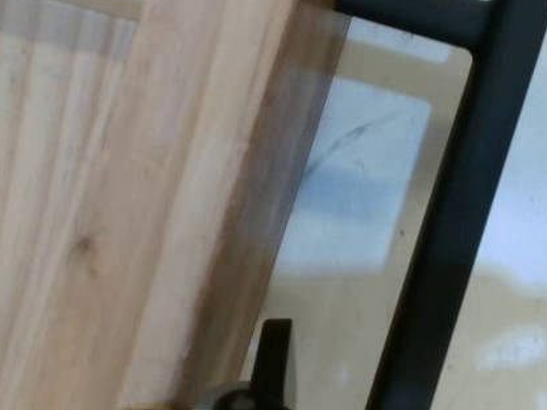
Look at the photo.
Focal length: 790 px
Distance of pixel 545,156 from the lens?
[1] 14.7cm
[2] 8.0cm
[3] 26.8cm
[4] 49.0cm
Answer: [3]
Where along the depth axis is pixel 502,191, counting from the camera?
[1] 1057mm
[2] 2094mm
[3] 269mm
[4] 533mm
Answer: [3]
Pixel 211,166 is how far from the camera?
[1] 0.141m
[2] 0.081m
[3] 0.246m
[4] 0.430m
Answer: [1]
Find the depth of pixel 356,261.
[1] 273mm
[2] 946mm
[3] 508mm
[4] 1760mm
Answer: [1]
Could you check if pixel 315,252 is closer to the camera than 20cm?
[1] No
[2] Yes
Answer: [1]
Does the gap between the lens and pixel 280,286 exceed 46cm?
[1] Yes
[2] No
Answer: [2]
